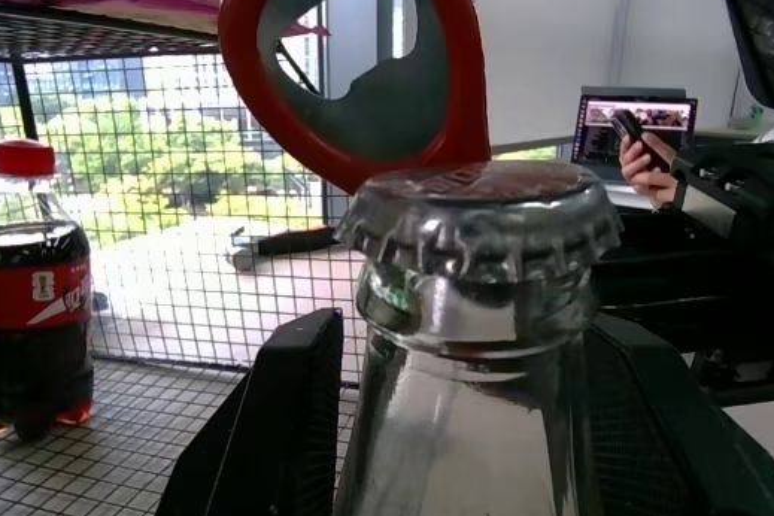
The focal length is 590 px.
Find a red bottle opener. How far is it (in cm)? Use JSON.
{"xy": [416, 111], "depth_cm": 9.3}
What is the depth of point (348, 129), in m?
0.095
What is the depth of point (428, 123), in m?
0.092
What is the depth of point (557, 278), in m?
0.072
